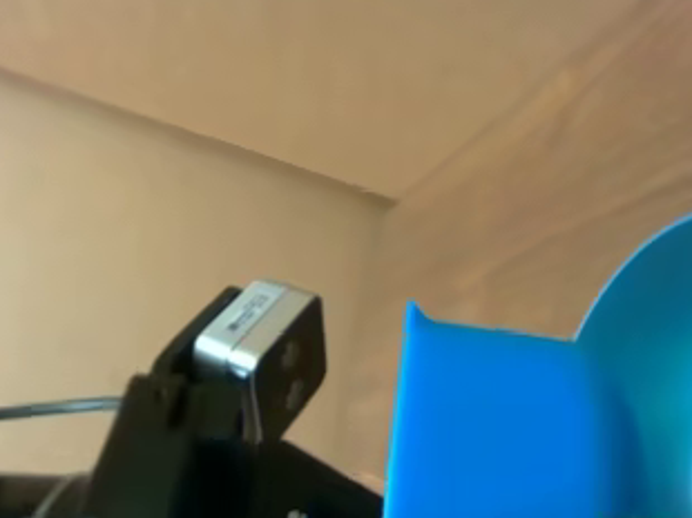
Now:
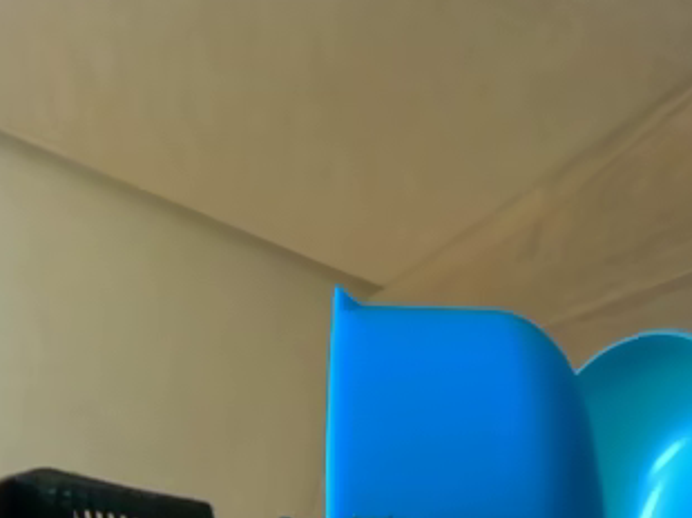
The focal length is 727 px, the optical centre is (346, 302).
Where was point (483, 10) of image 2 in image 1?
out of view
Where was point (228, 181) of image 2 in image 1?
[222, 94]
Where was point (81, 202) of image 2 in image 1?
[72, 130]
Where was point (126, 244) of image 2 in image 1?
[123, 173]
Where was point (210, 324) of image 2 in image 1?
[219, 252]
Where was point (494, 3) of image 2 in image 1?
out of view
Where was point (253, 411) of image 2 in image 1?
hidden
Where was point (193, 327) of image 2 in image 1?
[201, 256]
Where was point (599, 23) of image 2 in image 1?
out of view
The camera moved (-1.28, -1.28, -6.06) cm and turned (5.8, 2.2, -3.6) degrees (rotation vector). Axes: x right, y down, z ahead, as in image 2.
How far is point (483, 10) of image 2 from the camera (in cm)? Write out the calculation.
In image 1: out of view, so can't triangulate
Depth ≈ 51.7 cm
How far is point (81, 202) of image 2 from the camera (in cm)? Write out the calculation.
In image 1: (72, 130)
Lens distortion: small
Corrected for the turn = (72, 130) rotated by (-5.8, -2.2, 3.6) degrees = (55, 187)
Disparity in x = 55 - 81 = -26 px
Pixels from centre = 55 - 346 = -291 px
Depth = (focal length × move right - pixels from centre × move ahead) / disparity = (727 × (-1.28) - (-291) × (-6.06)) / (-26) = (-930.56 - 1763.46) / (-26) = -2694.02 / (-26) = 103.6 cm
